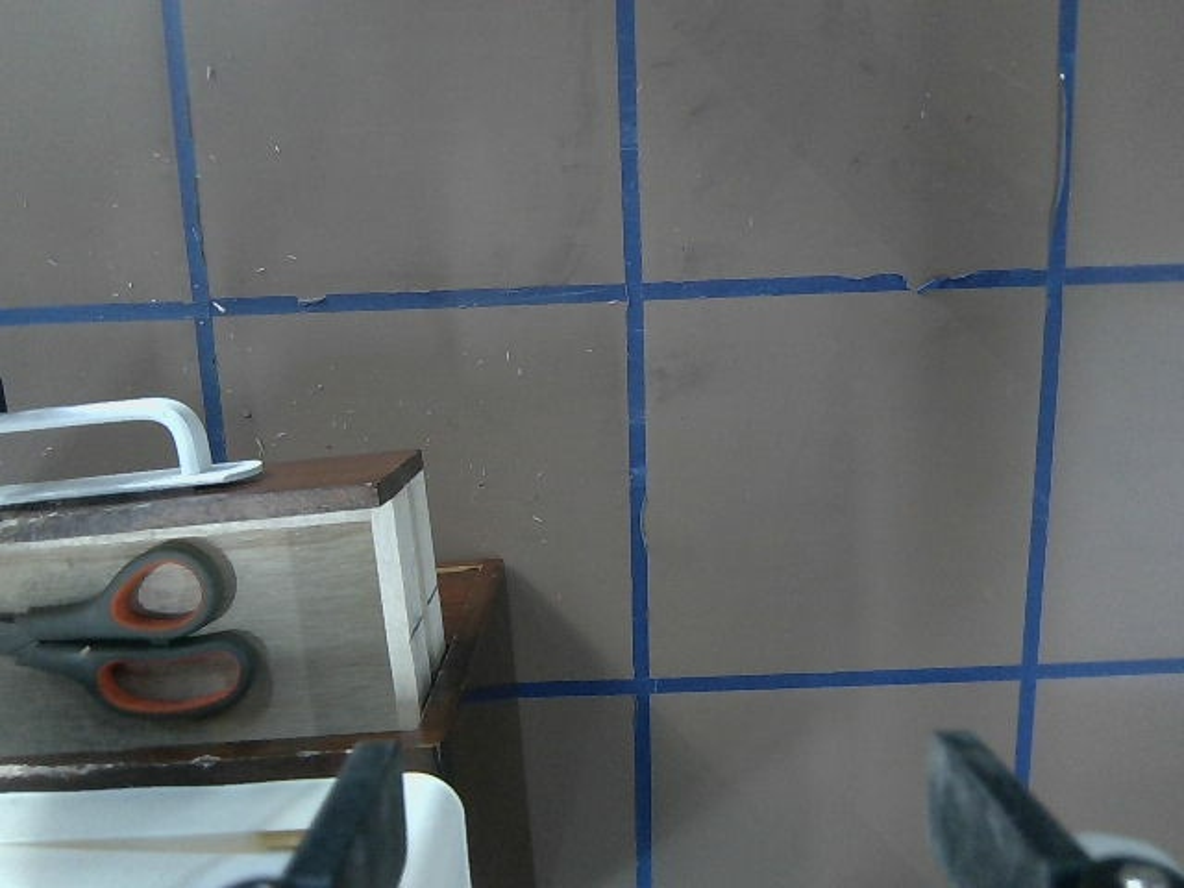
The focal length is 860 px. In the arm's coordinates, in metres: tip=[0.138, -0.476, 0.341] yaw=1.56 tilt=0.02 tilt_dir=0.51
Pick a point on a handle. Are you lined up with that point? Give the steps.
Handle: at (195, 676)
Where the gripper would land: (616, 476)
Gap right in the image ≈ -0.182 m
Gap up in the image ≈ -0.057 m
Image right, in the arm's axes = (cos(yaw), sin(yaw)) = (cos(1.56), sin(1.56)) = (0.011, 1.000)
Image up, in the arm's axes = (-sin(yaw), cos(yaw)) = (-1.000, 0.011)
Move = gap right × image right + gap up × image up = -0.182 × (0.011, 1.000) + (-0.057) × (-1.000, 0.011) = (0.055, -0.183) m
Goal = tip + move = (0.138, -0.476) + (0.055, -0.183) = (0.193, -0.659) m
Length of the move = √(0.055² + (-0.183)²) = 0.191 m
Lined up (within 0.02 m)? 0.191 ≥ 0.02, so no
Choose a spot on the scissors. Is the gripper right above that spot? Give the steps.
Scissors: at (121, 642)
Where the gripper would land: (616, 476)
Gap right in the image ≈ -0.210 m
Gap up in the image ≈ -0.040 m
Image right, in the arm's axes = (cos(yaw), sin(yaw)) = (cos(1.56), sin(1.56)) = (0.011, 1.000)
Image up, in the arm's axes = (-sin(yaw), cos(yaw)) = (-1.000, 0.011)
Move = gap right × image right + gap up × image up = -0.210 × (0.011, 1.000) + (-0.040) × (-1.000, 0.011) = (0.038, -0.210) m
Goal = tip + move = (0.138, -0.476) + (0.038, -0.210) = (0.176, -0.686) m
Length of the move = √(0.038² + (-0.210)²) = 0.213 m
Lined up (within 0.02 m)? 0.213 ≥ 0.02, so no
